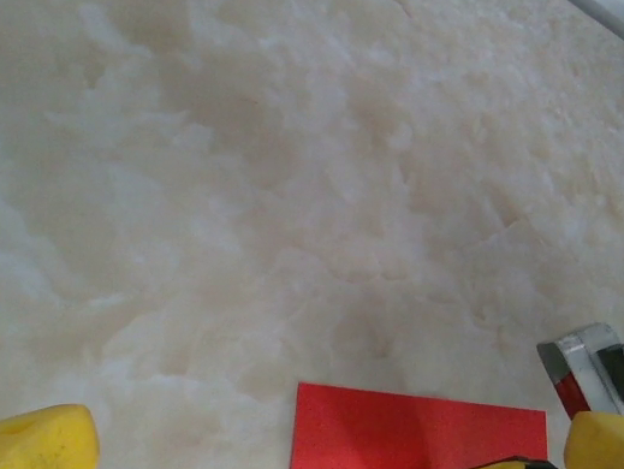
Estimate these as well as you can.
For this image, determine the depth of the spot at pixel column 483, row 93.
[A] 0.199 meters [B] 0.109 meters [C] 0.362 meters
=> [C] 0.362 meters
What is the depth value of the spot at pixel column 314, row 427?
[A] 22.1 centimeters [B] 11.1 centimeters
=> [A] 22.1 centimeters
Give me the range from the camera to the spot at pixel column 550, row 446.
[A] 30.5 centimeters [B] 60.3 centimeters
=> [A] 30.5 centimeters
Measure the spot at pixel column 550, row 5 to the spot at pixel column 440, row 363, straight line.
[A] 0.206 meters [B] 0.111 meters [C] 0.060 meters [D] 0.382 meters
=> [D] 0.382 meters
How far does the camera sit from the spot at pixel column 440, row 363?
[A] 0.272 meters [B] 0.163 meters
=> [A] 0.272 meters
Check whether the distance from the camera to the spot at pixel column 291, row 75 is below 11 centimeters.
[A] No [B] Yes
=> [A] No
